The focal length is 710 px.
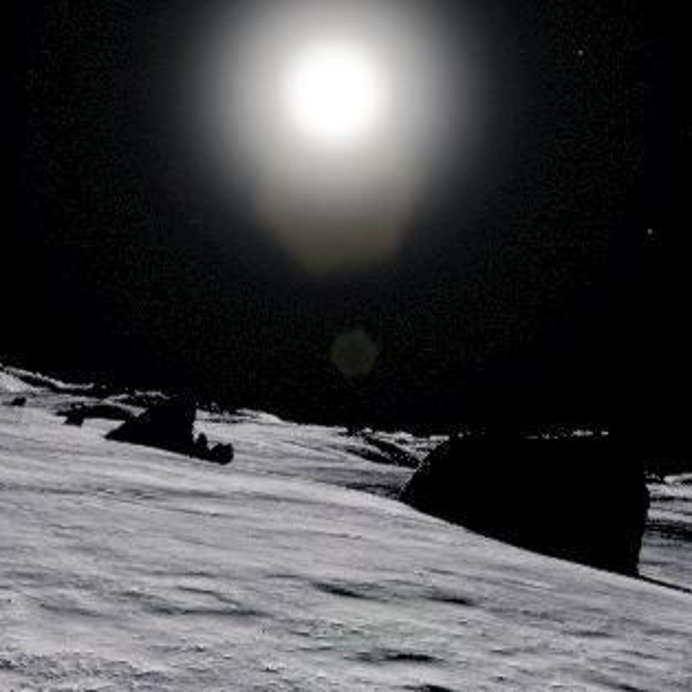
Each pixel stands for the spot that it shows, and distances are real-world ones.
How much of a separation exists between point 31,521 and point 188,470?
19369mm

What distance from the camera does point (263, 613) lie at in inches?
316

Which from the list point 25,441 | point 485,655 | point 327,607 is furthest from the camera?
point 25,441

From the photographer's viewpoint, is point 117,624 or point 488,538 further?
point 488,538

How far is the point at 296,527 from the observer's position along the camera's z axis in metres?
17.0

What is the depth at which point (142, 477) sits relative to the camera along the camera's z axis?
26.0m

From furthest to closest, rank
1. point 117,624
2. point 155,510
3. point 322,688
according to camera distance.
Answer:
point 155,510
point 117,624
point 322,688

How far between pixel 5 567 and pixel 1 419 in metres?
57.1

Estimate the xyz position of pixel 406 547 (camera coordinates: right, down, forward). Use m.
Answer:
(1.43, 4.89, 16.08)

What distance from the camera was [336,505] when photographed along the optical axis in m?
25.3

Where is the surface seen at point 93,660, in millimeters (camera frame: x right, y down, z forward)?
(-2100, 2664, 5641)

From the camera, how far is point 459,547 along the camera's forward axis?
1760 centimetres

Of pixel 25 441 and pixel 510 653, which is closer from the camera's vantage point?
pixel 510 653

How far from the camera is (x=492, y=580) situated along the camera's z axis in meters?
13.1

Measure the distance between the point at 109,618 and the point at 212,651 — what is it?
143cm

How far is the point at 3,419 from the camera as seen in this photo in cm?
6061

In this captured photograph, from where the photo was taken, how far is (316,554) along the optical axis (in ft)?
43.7

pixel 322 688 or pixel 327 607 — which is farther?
pixel 327 607

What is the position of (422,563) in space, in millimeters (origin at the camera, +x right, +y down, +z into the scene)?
(1565, 4591, 14020)

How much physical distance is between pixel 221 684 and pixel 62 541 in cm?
703

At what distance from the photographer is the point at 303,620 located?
26.0 ft

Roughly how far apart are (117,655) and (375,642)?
2.79 meters

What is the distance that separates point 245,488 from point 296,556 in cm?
1459
